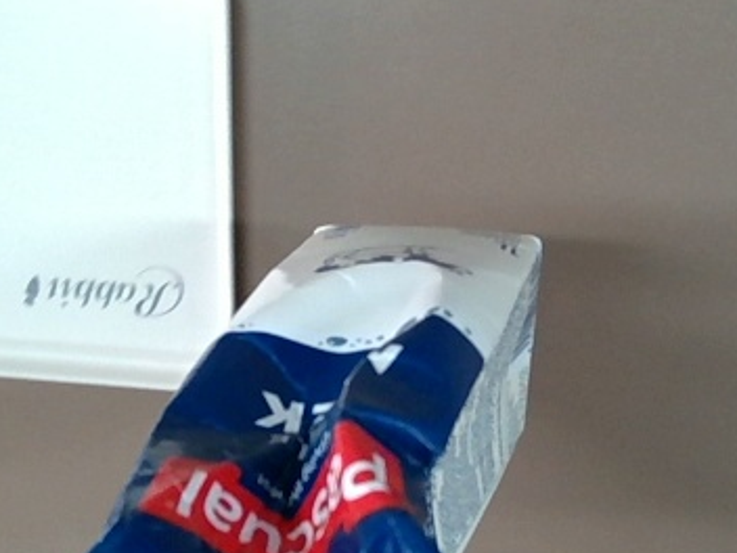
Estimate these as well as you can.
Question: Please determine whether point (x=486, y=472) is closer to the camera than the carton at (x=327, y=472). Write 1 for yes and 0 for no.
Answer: 0

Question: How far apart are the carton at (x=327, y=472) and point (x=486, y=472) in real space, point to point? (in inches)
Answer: 3.6 in

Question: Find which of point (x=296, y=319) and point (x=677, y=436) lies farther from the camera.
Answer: point (x=677, y=436)

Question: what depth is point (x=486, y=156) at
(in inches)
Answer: 15.0 in

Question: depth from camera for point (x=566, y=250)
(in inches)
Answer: 15.3 in

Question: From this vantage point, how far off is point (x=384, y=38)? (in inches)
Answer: 14.7 in

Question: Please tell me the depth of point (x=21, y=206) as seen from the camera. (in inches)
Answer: 16.3 in

